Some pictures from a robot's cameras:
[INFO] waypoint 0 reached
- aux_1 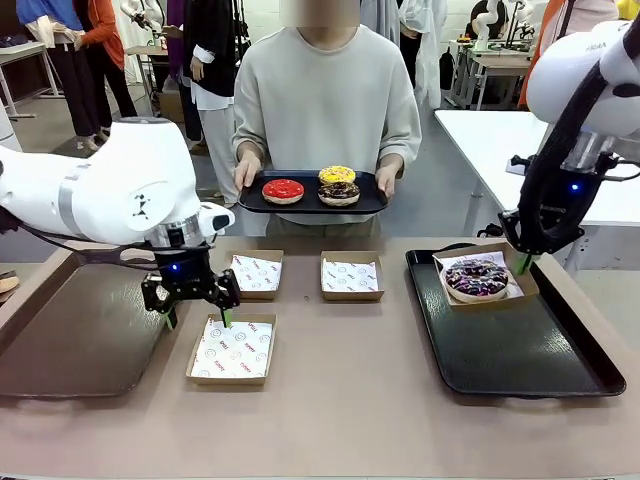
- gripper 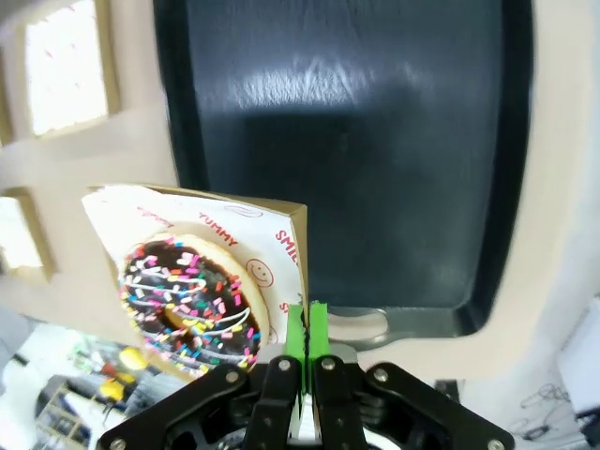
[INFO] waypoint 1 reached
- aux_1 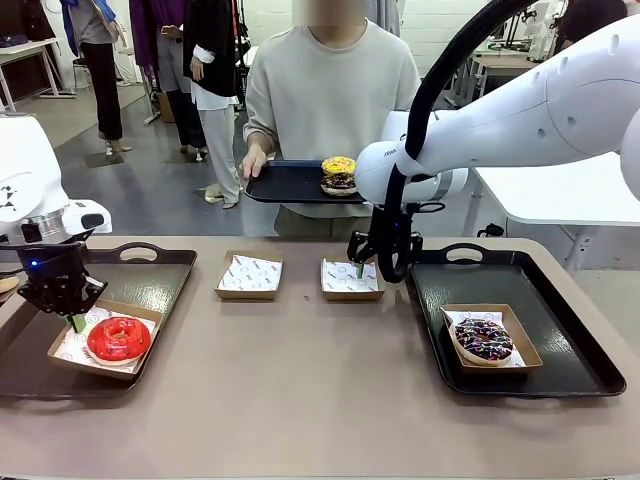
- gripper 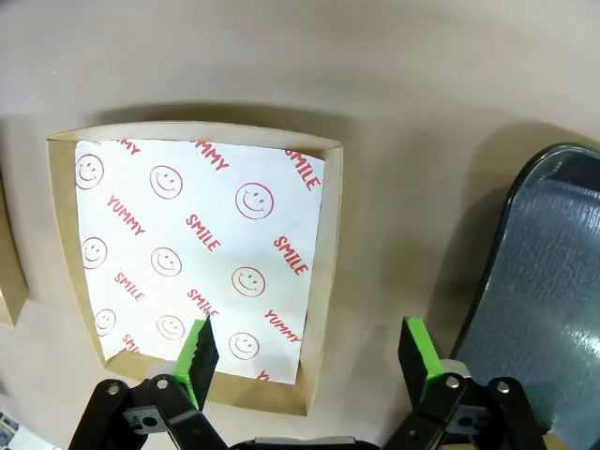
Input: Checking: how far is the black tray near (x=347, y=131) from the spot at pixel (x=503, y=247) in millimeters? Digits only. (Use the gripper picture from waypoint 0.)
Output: 166
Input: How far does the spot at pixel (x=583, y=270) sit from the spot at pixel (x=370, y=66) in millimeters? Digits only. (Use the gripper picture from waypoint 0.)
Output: 1550
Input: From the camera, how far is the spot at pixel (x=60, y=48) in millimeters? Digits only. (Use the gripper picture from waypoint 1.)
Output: 129
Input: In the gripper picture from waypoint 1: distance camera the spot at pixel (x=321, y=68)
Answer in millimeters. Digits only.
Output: 126
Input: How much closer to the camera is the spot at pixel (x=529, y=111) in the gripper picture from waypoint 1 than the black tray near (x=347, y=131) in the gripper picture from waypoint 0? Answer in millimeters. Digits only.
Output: 139
